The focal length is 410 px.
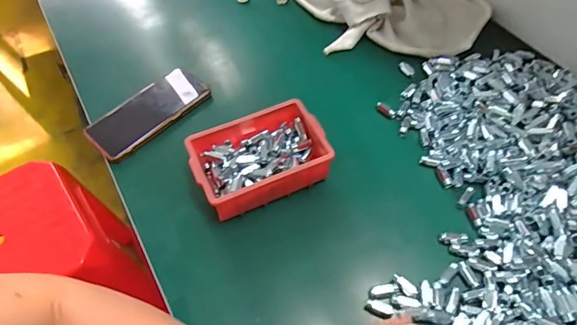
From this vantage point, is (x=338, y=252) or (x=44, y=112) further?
(x=44, y=112)

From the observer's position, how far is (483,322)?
38.6cm

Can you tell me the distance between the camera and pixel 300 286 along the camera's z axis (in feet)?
1.436

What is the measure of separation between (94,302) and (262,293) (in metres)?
0.167

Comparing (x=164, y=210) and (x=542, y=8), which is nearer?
(x=164, y=210)

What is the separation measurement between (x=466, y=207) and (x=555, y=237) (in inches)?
3.49

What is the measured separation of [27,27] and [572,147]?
255.6 cm

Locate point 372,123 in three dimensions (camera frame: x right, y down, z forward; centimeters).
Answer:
(11.1, -5.1, 54.9)

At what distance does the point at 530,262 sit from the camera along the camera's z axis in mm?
414

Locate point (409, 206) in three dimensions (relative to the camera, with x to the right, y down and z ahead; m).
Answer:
(0.141, 0.052, 0.484)

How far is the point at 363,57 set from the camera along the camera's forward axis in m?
0.621

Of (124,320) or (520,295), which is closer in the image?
(124,320)

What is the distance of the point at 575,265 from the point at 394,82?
30.9 cm

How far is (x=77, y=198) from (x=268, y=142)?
0.570m

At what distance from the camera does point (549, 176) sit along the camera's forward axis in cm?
44.7

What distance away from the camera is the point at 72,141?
1600 mm

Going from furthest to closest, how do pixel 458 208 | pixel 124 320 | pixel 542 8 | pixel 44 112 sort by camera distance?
pixel 44 112 → pixel 542 8 → pixel 458 208 → pixel 124 320

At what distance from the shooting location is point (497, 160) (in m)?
0.477

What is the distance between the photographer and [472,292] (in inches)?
16.28

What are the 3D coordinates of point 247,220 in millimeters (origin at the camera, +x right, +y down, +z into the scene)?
(-47, 66, 469)

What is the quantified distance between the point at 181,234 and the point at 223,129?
0.425 ft

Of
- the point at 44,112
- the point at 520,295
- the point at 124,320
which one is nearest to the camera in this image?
the point at 124,320

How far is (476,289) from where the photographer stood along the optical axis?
0.414m
